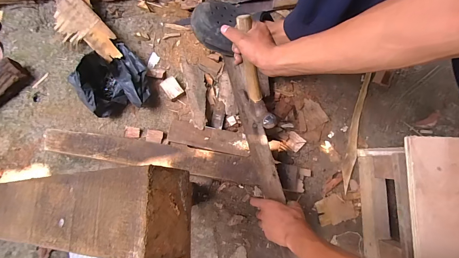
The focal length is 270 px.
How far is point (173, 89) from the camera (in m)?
0.704
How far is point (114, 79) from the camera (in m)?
0.636
